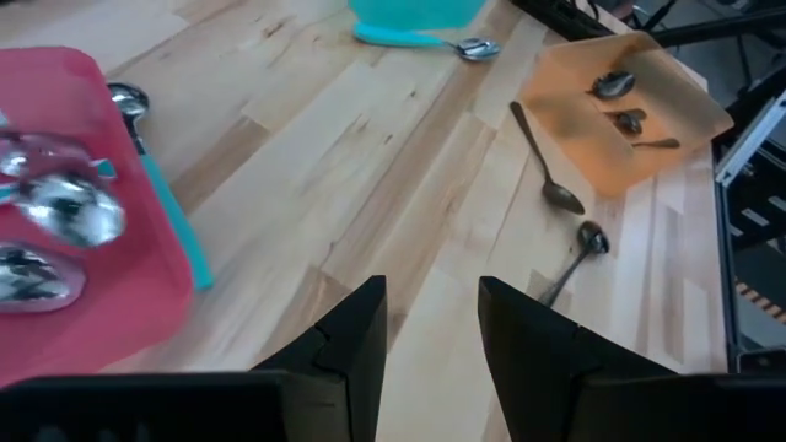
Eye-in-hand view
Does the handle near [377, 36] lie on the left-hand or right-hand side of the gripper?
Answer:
Left.
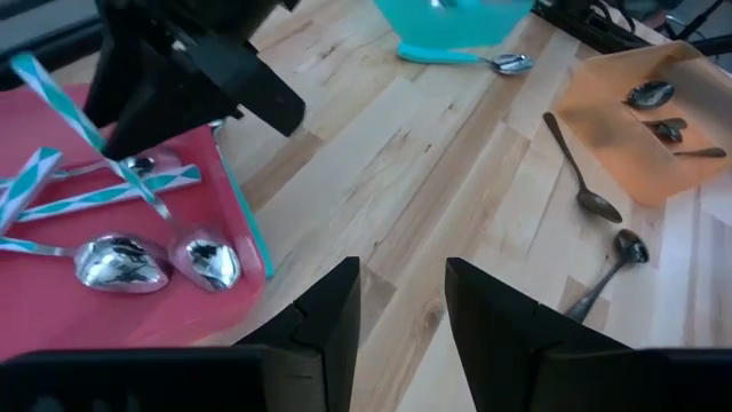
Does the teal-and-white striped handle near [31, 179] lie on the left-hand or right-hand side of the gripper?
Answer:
Left.
